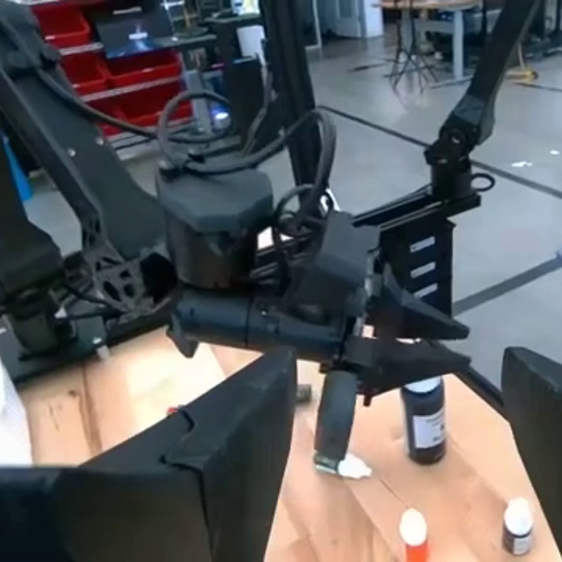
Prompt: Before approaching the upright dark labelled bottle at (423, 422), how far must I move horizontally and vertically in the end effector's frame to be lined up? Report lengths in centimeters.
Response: right: 4.0 / down: 17.6

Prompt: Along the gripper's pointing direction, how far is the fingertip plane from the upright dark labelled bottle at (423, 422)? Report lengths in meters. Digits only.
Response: 0.234

